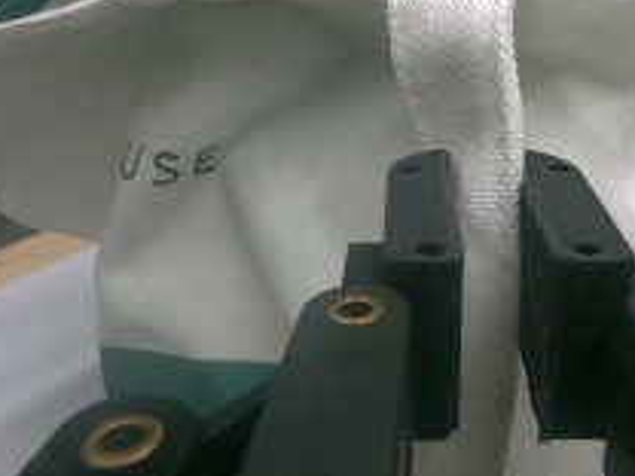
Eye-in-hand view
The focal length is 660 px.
Seen from the camera, the spot at pixel column 428, row 68 lies at a depth of 10.4 centimetres.
Of the spot at pixel column 630, row 172 and the spot at pixel column 68, row 340, the camera is farther from the spot at pixel column 68, row 340.
Of the spot at pixel column 633, row 465 and the spot at pixel column 453, row 114, the one sitting further away is the spot at pixel column 453, row 114.
Relative to the camera, the spot at pixel column 486, row 190 sits at a depth of 10.0 centimetres.
In this image, the depth of the spot at pixel column 547, row 401 is roughly 8.1 centimetres.
The spot at pixel column 633, row 465 and the spot at pixel column 486, row 190 sit about 4.5 centimetres from each other.
